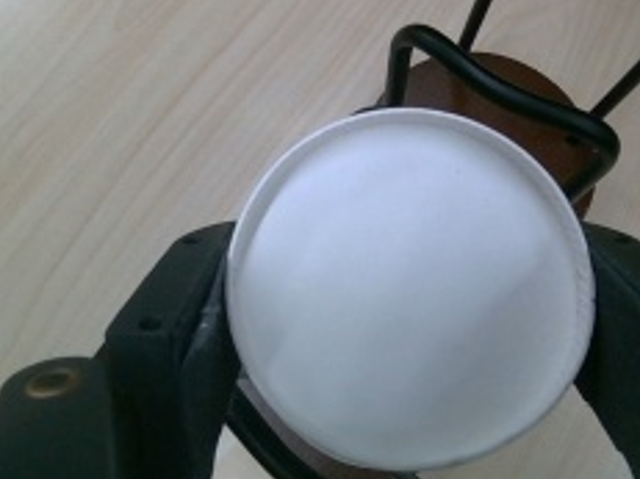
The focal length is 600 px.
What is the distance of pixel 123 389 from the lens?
0.07 metres

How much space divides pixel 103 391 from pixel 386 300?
3.7 cm

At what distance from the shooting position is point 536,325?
0.264 ft

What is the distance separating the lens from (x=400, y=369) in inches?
3.16

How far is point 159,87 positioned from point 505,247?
244 mm

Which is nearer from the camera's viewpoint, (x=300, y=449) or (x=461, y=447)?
(x=461, y=447)

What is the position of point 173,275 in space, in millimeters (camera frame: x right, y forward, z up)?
(-20, 84, -5)

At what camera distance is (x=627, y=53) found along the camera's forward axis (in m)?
0.29

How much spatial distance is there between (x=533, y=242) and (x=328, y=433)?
38mm

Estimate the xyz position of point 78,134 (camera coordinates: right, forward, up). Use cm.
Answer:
(-11.3, 28.5, 4.9)

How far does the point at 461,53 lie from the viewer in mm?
151

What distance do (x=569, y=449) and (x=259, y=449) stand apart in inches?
6.89

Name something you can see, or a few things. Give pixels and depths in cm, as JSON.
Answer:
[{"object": "top cup", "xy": [408, 239], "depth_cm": 8.3}]

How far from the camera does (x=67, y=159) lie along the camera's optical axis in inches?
11.08

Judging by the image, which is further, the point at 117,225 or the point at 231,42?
the point at 231,42

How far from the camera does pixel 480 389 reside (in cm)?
7.9

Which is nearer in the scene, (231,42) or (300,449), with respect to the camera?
(300,449)

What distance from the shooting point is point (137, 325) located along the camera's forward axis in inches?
2.78
